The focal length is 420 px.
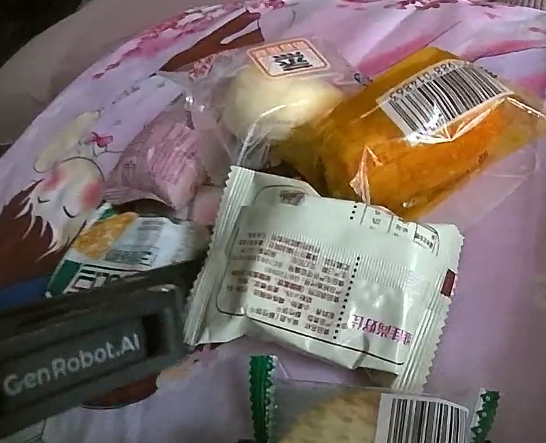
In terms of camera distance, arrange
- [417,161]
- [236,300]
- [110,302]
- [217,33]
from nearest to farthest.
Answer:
[110,302] → [236,300] → [417,161] → [217,33]

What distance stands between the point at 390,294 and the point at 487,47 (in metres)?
0.204

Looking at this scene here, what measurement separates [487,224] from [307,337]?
0.275 ft

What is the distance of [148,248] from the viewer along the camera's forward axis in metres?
0.162

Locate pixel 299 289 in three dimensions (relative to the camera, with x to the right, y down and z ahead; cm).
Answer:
(0.8, 2.1, 12.6)

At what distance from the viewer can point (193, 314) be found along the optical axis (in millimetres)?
135

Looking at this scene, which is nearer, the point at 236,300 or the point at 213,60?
the point at 236,300

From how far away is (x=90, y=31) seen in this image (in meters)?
0.751

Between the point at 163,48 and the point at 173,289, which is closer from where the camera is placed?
the point at 173,289

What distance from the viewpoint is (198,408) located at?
13.9 cm

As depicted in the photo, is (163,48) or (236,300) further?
(163,48)

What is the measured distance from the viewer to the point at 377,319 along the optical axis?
121 mm

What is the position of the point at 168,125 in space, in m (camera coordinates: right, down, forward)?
(-0.053, -0.050, 0.203)

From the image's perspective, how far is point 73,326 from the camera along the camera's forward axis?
8.3 cm

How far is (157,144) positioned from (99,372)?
5.23 inches

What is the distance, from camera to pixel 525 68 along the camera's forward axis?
0.688 ft

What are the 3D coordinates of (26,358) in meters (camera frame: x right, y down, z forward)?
(-0.052, 0.023, 0.073)

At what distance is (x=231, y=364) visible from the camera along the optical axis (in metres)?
0.146

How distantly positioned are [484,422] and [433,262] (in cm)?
5.6

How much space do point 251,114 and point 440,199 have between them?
0.273 feet

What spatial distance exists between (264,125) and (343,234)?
0.063m

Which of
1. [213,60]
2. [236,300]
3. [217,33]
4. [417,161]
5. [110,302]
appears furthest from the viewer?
[217,33]

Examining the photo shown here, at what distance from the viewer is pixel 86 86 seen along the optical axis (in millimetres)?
391
